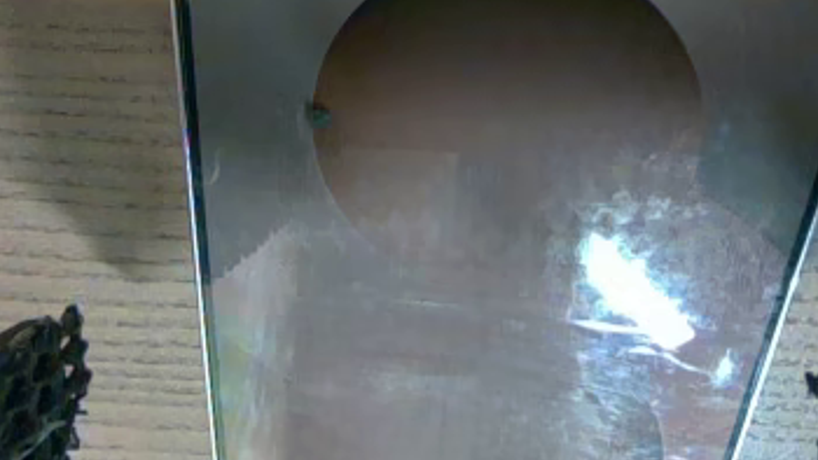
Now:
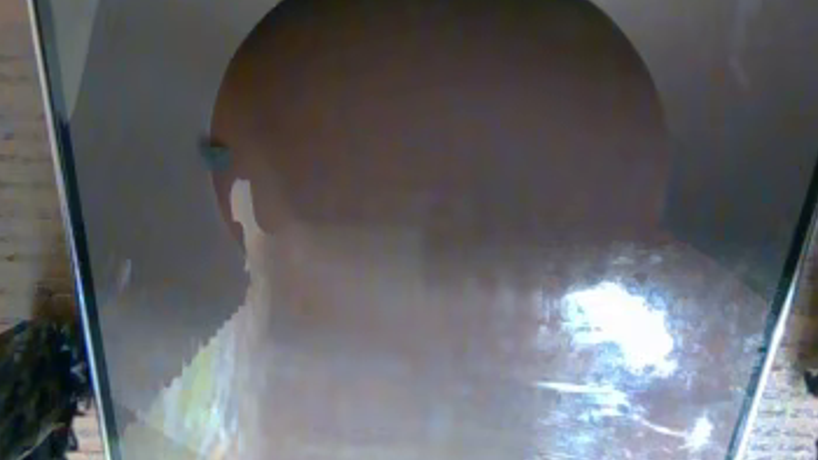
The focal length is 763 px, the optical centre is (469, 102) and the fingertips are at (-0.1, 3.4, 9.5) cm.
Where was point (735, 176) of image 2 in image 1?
[757, 146]
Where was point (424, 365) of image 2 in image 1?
[483, 301]
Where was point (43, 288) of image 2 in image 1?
[152, 231]
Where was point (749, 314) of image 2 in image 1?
[768, 265]
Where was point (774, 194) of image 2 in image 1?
[792, 163]
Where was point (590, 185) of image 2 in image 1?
[631, 151]
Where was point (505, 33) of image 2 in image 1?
[564, 18]
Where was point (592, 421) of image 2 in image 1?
[628, 358]
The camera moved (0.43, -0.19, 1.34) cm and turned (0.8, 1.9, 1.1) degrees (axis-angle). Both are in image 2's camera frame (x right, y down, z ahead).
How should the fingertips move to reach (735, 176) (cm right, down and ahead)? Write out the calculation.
In image 1: (757, 146)
Lens distortion: small
With the camera's turn undone = (757, 146) rotated by (-0.8, -1.9, -1.1) degrees = (730, 151)
Parallax in y = 151 − 176 = -25 px
Pixels from centre = 151 − 102 = 49 px
Depth = (focal length × move down − pixels from centre × move ahead) ÷ parallax = (763 × (-0.19) − 49 × 1.34) ÷ (-25) = (-144.97 − 65.66) ÷ (-25) = -210.63 ÷ (-25) = 8.4 cm
Right of the camera = (x − centre x) × depth ÷ focal length = (735 − 469) × 8.4 ÷ 763 = 2.9 cm
Down from the camera = (y − centre y) × depth ÷ focal length = (176 − 102) × 8.4 ÷ 763 = 0.8 cm
Offset = (right, down, depth) − fingertips = (2.9, 0.8, 8.4) − (-0.1, 3.4, 9.5) = (3.0, -2.6, -1.1) cm
Would the fingertips close on that exact spot? no
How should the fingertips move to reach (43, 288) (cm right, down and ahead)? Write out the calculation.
In image 1: (152, 231)
Lens distortion: small
With the camera's turn undone = (152, 231) rotated by (-0.8, -1.9, -1.1) degrees = (124, 250)
Parallax in x = 124 − 43 = 81 px
Pixels from centre = 124 − 469 = -345 px
Depth = (focal length × move right − pixels from centre × move ahead) ÷ parallax = (763 × 0.43 − (-345) × 1.34) ÷ 81 = (328.09 − (-462.3)) ÷ 81 = 790.39 ÷ 81 = 9.8 cm
Right of the camera = (x − centre x) × depth ÷ focal length = (43 − 469) × 9.8 ÷ 763 = -5.5 cm
Down from the camera = (y − centre y) × depth ÷ focal length = (288 − 102) × 9.8 ÷ 763 = 2.4 cm
Offset = (right, down, depth) − fingertips = (-5.5, 2.4, 9.8) − (-0.1, 3.4, 9.5) = (-5.4, -1.0, 0.3) cm
Would the fingertips close on that exact spot? no
